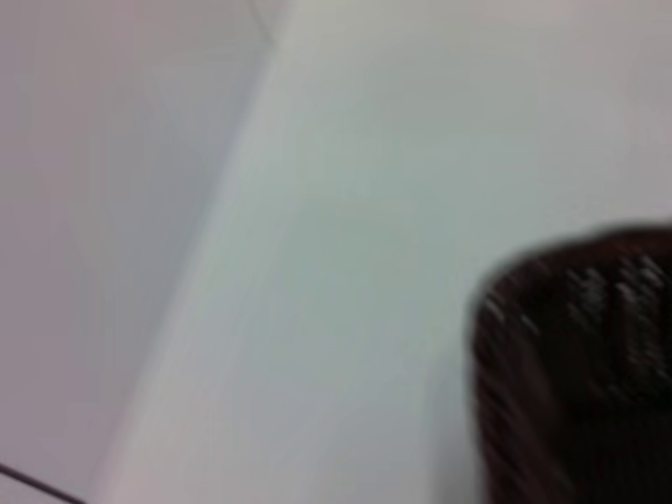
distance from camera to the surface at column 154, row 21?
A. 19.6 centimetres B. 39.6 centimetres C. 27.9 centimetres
B

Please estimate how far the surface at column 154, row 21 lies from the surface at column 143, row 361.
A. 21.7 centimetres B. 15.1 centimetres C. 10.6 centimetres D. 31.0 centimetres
A

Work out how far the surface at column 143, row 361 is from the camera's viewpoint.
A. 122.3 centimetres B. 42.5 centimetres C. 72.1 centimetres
B

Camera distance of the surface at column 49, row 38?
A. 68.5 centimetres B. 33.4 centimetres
B

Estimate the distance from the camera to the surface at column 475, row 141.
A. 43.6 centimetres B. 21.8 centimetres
A

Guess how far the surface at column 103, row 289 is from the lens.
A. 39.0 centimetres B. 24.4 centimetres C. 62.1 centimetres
A

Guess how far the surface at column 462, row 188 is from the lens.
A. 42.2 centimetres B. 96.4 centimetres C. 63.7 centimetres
A

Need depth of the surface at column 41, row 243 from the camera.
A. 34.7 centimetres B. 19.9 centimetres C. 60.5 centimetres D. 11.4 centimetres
A

